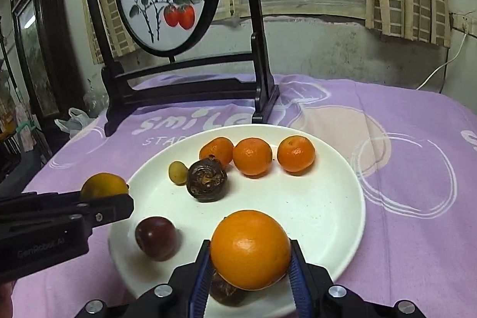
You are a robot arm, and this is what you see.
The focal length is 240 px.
For the slowest grab of the dark red plum, should the gripper parked at the right or left edge of the picture be used? Answer: right
Would the lens need a longer focus distance for the orange seen at 251,250 than for the dark red plum? Answer: no
If I push the dark red plum from its right side, will it move toward the centre or away from the centre of the photo? Answer: away from the centre
